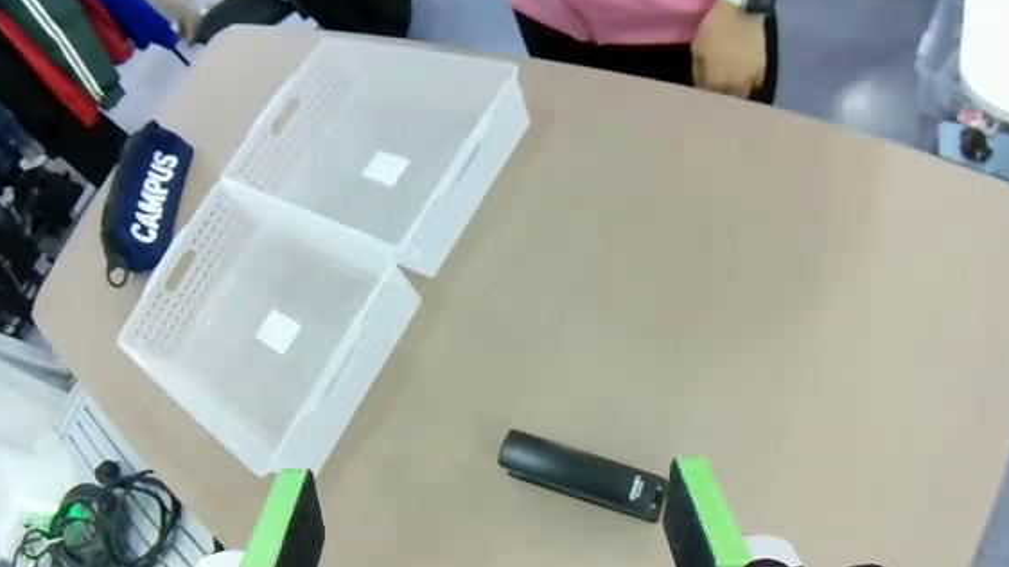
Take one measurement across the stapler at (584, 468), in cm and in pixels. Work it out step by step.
Physical size ≈ 3.2 cm
Endpoints: (575, 497), (589, 452)
Size in pixels = √((589 − 575)² + (497 − 452)²) = 47 px
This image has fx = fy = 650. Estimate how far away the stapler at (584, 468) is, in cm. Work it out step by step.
Depth = focal length × physical size / size in pixels = 650 × 3.2 / 47 = 44.3 cm
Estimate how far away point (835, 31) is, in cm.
160.7
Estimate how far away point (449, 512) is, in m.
0.495
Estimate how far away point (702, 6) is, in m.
0.656
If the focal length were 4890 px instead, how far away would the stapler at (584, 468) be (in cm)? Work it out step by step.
Depth = focal length × physical size / size in pixels = 4890 × 3.2 / 47 = 332.9 cm
